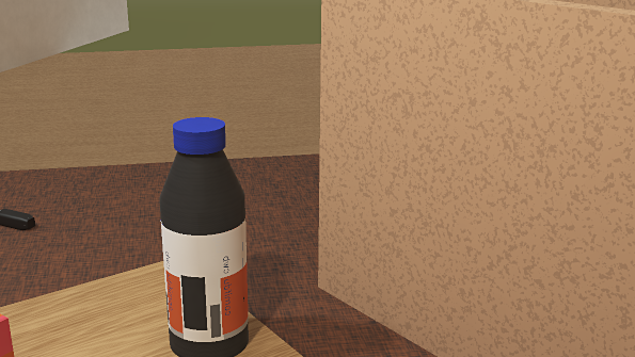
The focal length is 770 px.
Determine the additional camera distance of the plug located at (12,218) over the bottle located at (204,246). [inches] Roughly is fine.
approx. 8 in
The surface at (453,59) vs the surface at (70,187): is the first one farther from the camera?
no
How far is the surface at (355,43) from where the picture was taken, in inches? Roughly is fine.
approx. 19 in
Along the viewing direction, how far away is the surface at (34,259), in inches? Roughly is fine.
approx. 23 in
